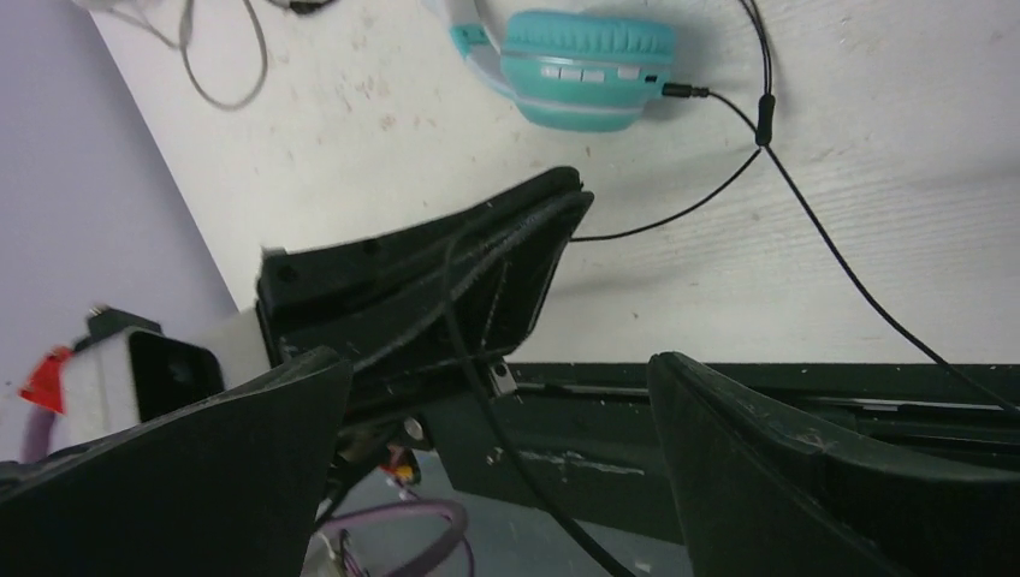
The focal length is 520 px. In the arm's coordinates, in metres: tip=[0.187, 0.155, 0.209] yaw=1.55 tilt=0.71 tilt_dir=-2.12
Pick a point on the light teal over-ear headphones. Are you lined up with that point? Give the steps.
Light teal over-ear headphones: at (579, 66)
Spot straight below the gripper: (718, 170)
Offset right in the picture: about -0.052 m
Offset up in the picture: about 0.058 m
Picture right, in the arm's axes = (cos(yaw), sin(yaw)) = (cos(1.55), sin(1.55)) = (0.021, 1.000)
Picture up, in the arm's axes = (-sin(yaw), cos(yaw)) = (-1.000, 0.021)
Move = offset right * picture right + offset up * picture up = -0.052 * (0.021, 1.000) + 0.058 * (-1.000, 0.021) = (-0.059, -0.051) m
Goal = tip + move = (0.187, 0.155) + (-0.059, -0.051) = (0.128, 0.104) m
Length of the move = sqrt((-0.059)^2 + (-0.051)^2) = 0.078 m
Lined up (within 0.02 m)? 0.078 >= 0.02, so no
